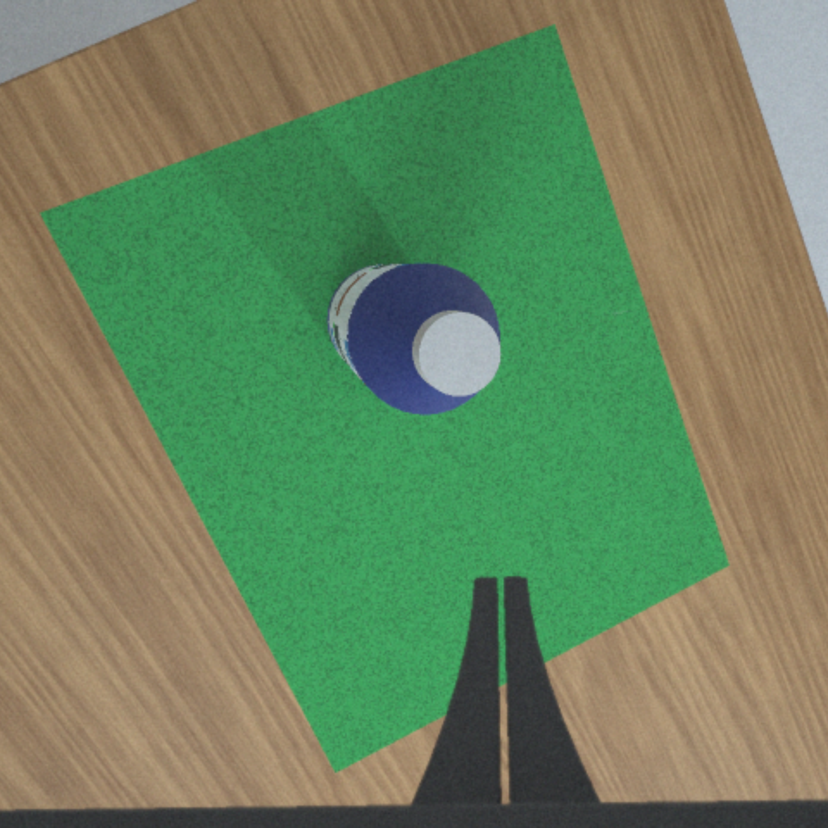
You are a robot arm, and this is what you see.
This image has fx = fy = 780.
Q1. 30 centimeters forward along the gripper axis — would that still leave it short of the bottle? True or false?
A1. false

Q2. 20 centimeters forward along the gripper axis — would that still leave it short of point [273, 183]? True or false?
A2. true

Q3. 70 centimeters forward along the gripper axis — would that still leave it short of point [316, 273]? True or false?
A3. false

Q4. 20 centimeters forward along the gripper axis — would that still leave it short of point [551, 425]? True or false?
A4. true

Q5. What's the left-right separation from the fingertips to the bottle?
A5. 3.7 centimeters left

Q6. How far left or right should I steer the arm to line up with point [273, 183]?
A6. 12.1 centimeters left

